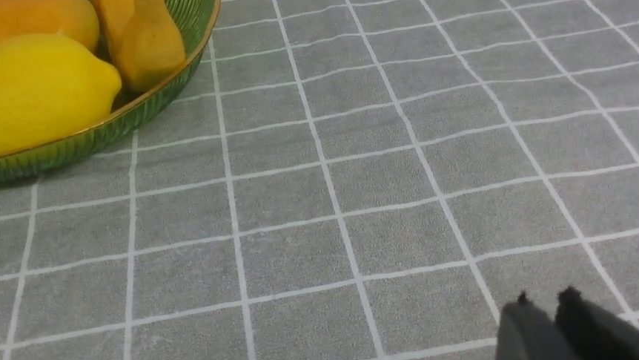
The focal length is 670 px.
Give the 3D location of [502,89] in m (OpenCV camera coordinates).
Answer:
(0.098, -0.049, 0.369)

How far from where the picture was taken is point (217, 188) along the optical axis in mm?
325

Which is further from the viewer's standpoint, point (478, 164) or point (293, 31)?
point (293, 31)

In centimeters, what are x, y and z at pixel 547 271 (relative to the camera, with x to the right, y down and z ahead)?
(9.1, 3.7, 27.5)

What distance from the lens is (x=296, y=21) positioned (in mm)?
443

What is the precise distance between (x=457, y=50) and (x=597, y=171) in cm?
12.0

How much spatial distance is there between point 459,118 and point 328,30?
0.398 feet

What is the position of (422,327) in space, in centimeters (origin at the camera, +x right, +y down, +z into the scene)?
(3.9, 5.6, 25.8)

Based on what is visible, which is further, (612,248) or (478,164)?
(478,164)

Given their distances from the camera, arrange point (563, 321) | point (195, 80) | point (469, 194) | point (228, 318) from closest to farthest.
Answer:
point (563, 321) → point (228, 318) → point (469, 194) → point (195, 80)

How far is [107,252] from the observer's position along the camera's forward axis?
0.980 ft

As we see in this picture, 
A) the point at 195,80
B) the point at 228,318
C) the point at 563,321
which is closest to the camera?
the point at 563,321

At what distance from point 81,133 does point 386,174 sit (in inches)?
5.69

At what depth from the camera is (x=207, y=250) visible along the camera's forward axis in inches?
11.60

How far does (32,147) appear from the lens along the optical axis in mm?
302

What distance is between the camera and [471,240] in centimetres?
28.9

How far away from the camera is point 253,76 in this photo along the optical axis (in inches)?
15.68

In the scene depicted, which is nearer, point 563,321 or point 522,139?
point 563,321

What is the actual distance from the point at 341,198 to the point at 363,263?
41 mm

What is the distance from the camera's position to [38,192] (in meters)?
0.332

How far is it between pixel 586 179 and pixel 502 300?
8.3cm

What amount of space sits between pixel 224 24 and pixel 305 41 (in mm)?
62

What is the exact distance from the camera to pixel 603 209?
11.73 inches
